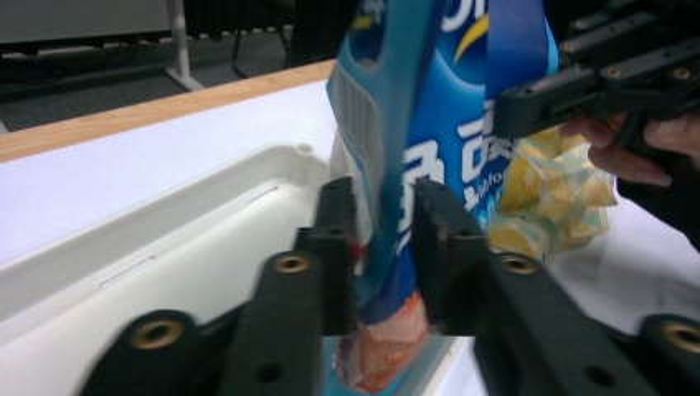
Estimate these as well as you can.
The nearer to the camera, of the spot at <359, 86> and the tray at pixel <164, 248>, is the spot at <359, 86>.
From the lens, the bag at pixel <388, 205> is about 4 inches away.
Straight-line distance, the tray at pixel <164, 248> to the bag at pixel <388, 205>: 8 inches.
